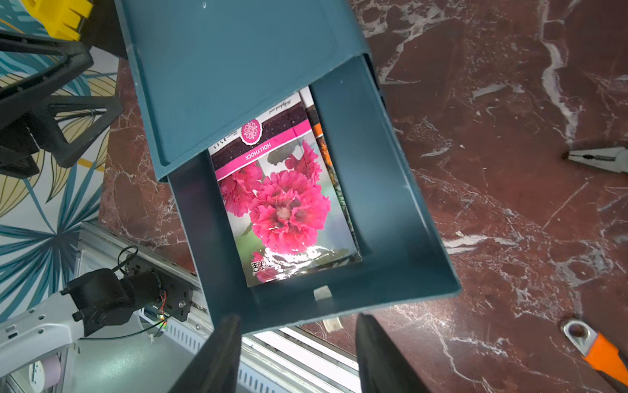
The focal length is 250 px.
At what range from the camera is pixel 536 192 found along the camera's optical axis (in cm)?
30.0

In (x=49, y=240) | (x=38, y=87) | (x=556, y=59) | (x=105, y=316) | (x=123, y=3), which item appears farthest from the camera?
(x=49, y=240)

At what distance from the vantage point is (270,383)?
1.406ft

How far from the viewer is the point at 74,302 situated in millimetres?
373

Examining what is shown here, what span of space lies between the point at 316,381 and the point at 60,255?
2.282ft

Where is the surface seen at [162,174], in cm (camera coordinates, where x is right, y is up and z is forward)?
(-12.5, 1.7, 19.8)

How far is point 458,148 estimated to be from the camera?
1.063ft

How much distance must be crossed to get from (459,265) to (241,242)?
0.268 metres

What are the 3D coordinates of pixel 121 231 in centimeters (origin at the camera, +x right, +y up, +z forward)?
(-45.8, -7.8, 57.0)

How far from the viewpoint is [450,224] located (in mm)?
331

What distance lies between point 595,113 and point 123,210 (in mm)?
806

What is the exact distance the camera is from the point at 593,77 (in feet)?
0.911

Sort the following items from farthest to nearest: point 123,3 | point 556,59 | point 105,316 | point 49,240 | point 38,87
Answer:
point 49,240
point 105,316
point 556,59
point 123,3
point 38,87

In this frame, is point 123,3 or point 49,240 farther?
point 49,240

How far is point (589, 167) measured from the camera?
28.4 cm

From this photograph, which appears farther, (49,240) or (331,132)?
(49,240)

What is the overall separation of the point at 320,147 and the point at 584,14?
0.315 metres

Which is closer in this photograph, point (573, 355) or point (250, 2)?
point (250, 2)

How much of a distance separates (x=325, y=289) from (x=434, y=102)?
26.6cm

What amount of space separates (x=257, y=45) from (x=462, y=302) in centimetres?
35.2

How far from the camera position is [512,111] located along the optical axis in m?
0.302

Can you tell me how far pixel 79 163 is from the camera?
0.590 m

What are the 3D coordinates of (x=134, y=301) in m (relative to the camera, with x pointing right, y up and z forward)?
(-0.334, -0.181, 0.451)
